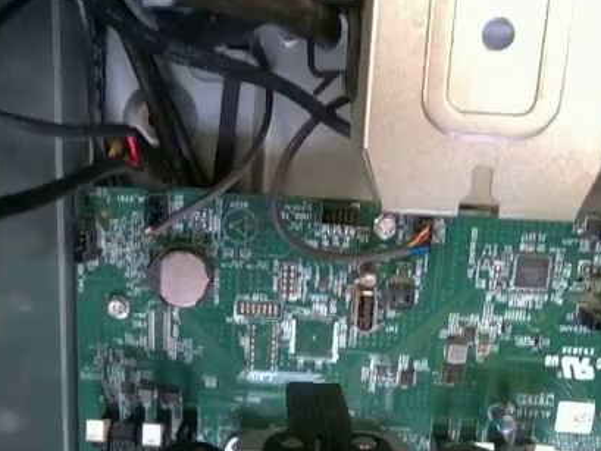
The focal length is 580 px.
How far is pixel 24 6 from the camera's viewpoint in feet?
0.527

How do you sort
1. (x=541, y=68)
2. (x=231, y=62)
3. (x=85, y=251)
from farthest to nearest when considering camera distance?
(x=85, y=251) → (x=231, y=62) → (x=541, y=68)

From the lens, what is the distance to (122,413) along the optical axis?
0.215 meters

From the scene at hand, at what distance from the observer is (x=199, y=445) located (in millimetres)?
107

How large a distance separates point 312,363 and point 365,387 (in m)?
0.021

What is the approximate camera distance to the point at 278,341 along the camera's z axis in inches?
8.26

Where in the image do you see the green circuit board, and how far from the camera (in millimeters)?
(296,318), 208 millimeters

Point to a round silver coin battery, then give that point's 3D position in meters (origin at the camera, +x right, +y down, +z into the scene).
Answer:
(182,276), at (-0.041, 0.018, 0.201)

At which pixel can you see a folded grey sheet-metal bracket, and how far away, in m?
(488, 41), 0.113 m

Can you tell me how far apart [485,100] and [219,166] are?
0.119 m

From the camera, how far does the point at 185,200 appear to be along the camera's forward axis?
0.664 feet

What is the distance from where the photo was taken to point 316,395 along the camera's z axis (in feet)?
0.458

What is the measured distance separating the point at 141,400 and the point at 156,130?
0.101m

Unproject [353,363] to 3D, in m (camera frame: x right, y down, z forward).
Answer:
(0.019, 0.050, 0.211)

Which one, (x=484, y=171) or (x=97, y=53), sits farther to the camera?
(x=97, y=53)

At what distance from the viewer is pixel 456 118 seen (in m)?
0.115

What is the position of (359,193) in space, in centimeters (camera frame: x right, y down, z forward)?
(2.1, -1.2, 21.3)

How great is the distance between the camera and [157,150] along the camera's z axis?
0.666ft

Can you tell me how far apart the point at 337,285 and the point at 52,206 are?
0.102m

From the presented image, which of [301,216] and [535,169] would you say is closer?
[535,169]
